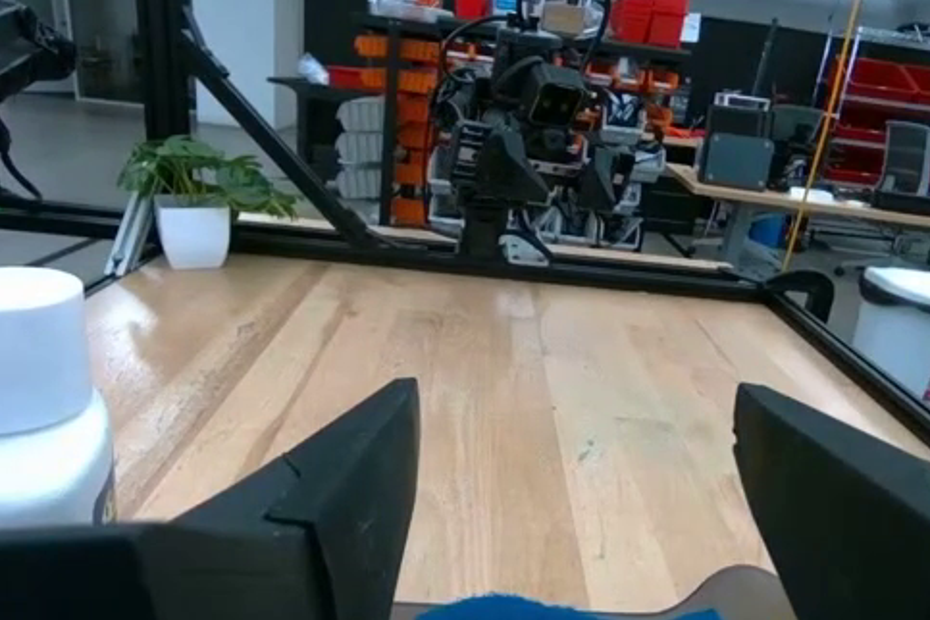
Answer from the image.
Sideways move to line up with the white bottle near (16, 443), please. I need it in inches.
Left: 4.5in.
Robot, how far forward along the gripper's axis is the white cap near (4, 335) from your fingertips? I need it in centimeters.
1.4cm.
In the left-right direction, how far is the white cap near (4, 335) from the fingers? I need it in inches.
Left: 4.4in.
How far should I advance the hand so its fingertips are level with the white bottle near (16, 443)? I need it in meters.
0.013m.
